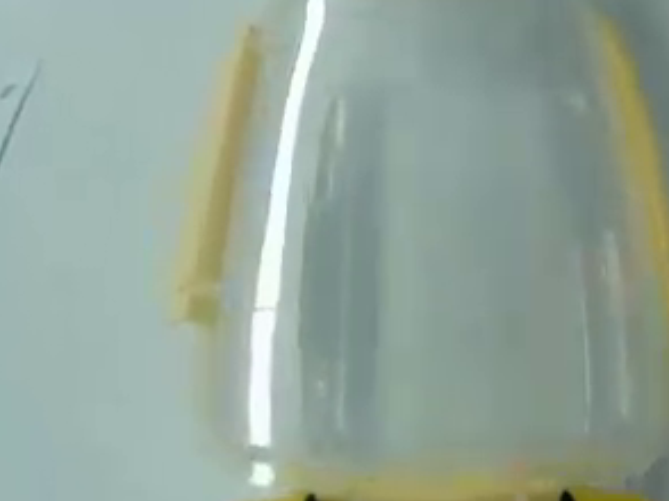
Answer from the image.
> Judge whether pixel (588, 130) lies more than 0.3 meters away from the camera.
No.
